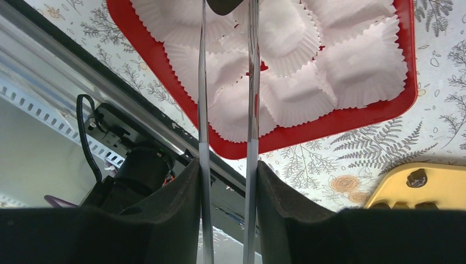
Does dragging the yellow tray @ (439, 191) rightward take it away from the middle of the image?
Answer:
Yes
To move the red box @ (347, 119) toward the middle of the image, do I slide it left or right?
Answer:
Left
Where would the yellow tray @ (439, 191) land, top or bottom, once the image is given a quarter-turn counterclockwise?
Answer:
Top
